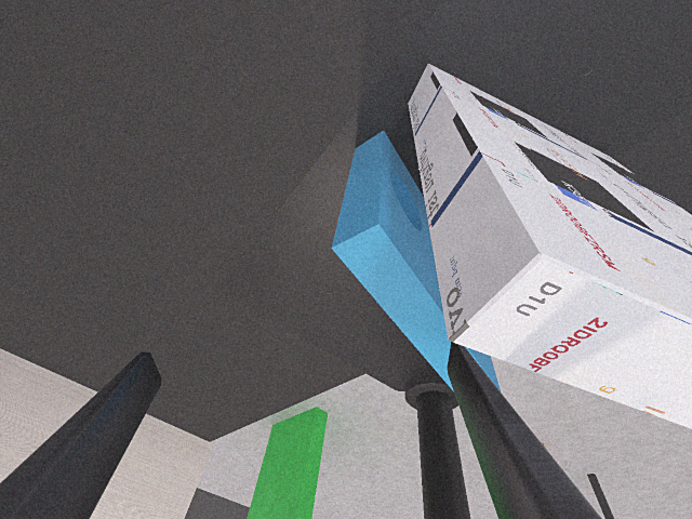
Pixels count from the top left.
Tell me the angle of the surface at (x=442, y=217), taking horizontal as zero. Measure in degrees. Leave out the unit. 90
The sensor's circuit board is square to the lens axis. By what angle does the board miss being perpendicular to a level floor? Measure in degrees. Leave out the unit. 51
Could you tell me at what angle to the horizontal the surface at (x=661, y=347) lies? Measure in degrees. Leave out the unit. 0
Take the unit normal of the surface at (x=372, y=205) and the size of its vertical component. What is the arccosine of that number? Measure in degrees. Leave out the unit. 90
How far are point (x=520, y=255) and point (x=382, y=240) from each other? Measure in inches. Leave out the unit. 4
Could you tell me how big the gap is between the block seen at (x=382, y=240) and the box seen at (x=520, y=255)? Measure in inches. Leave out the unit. 1
